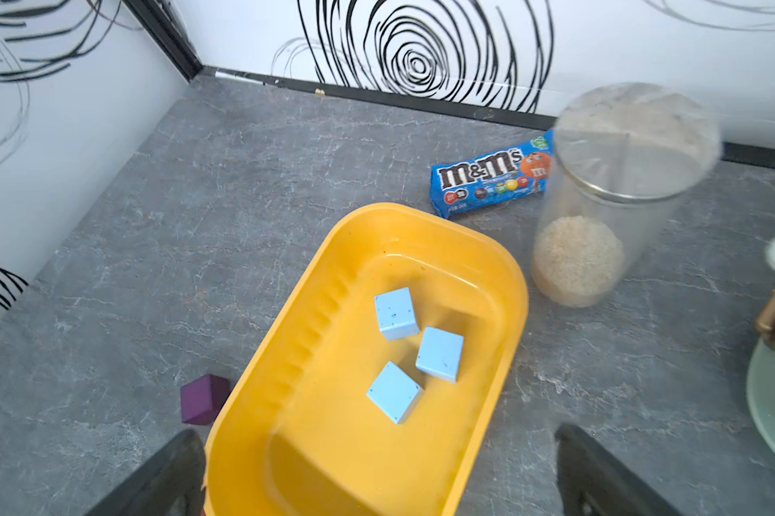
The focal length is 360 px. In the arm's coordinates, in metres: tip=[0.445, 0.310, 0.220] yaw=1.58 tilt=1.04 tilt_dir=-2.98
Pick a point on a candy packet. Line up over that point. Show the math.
Candy packet: pixel (489, 182)
Going straight down, the gripper lands at: (448, 466)
Offset right in the picture ≈ 0.059 m
Offset up in the picture ≈ 0.221 m
Picture right, in the arm's axes = (cos(yaw), sin(yaw)) = (cos(1.58), sin(1.58)) = (-0.009, 1.000)
Picture up, in the arm's axes = (-sin(yaw), cos(yaw)) = (-1.000, -0.009)
Move = offset right × picture right + offset up × picture up = 0.059 × (-0.009, 1.000) + 0.221 × (-1.000, -0.009) = (-0.222, 0.057) m
New position = tip + move = (0.445, 0.310) + (-0.222, 0.057) = (0.223, 0.367) m
Distance to move = √((-0.222)² + 0.057²) = 0.229 m
Lined up before the move (within 0.02 m)? 0.229 ≥ 0.02, so no
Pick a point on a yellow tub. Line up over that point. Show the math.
Yellow tub: pixel (510, 343)
Going straight down, the gripper lands at: (448, 466)
Offset right in the picture ≈ 0.050 m
Offset up in the picture ≈ 0.062 m
Picture right, in the arm's axes = (cos(yaw), sin(yaw)) = (cos(1.58), sin(1.58)) = (-0.009, 1.000)
Picture up, in the arm's axes = (-sin(yaw), cos(yaw)) = (-1.000, -0.009)
Move = offset right × picture right + offset up × picture up = 0.050 × (-0.009, 1.000) + 0.062 × (-1.000, -0.009) = (-0.062, 0.049) m
New position = tip + move = (0.445, 0.310) + (-0.062, 0.049) = (0.383, 0.359) m
Distance to move = √((-0.062)² + 0.049²) = 0.079 m
Lined up before the move (within 0.02 m)? 0.079 ≥ 0.02, so no
